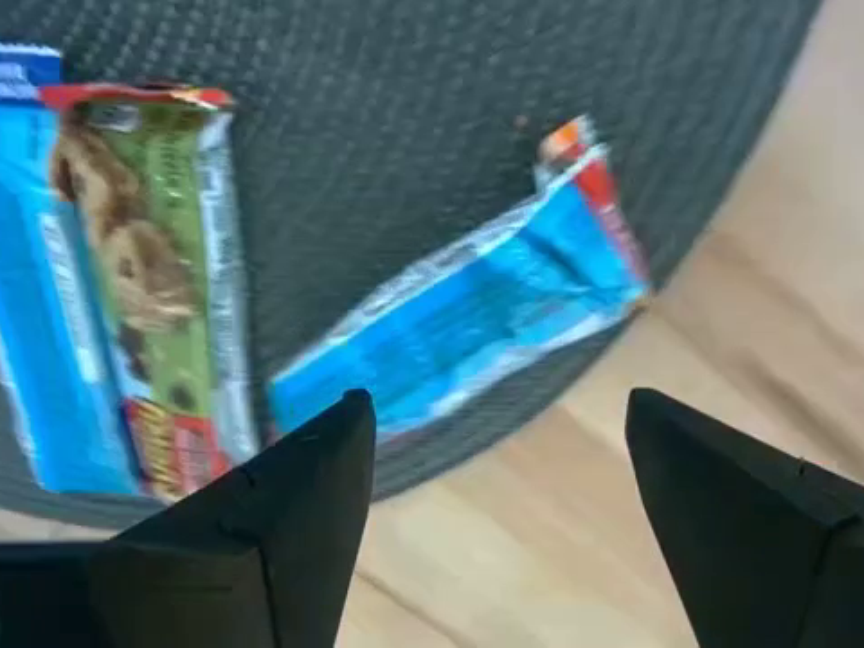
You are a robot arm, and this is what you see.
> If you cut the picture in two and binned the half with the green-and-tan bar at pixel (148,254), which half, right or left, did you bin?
Left.
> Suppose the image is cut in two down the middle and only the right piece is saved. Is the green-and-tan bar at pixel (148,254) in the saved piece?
No.
